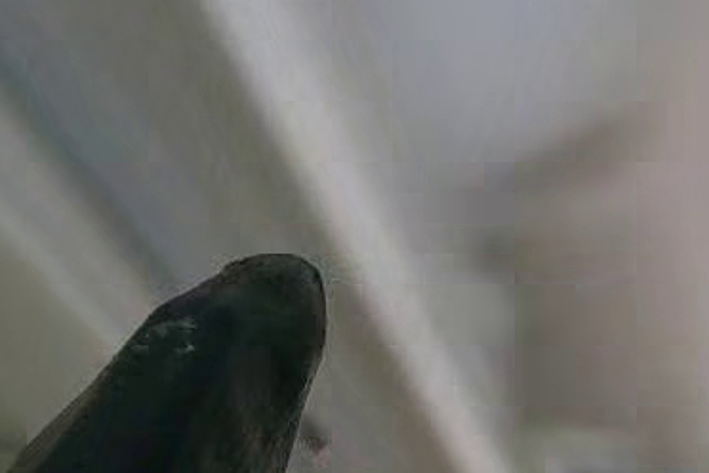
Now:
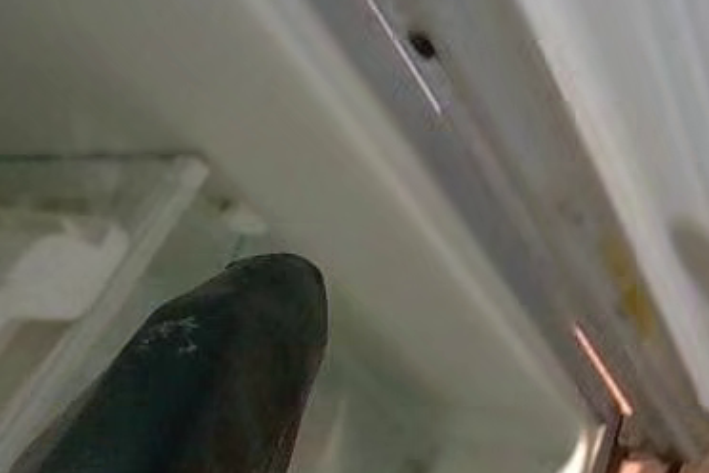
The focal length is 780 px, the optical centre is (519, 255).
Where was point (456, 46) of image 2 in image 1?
hidden
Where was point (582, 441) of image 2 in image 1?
out of view
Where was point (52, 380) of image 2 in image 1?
out of view
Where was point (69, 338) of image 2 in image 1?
out of view
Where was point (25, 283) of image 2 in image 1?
out of view
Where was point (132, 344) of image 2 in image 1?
on the gripper
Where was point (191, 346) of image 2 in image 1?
on the gripper
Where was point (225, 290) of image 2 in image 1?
on the gripper
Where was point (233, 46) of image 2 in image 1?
hidden
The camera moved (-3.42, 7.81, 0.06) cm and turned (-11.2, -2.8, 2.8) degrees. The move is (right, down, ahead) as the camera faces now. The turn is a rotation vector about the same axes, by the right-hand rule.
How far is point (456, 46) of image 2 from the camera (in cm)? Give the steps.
Same point in image 1: hidden, so can't triangulate
Estimated depth: about 22.1 cm
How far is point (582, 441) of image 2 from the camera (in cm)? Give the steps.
Same point in image 1: out of view, so can't triangulate
Estimated depth: about 42.3 cm
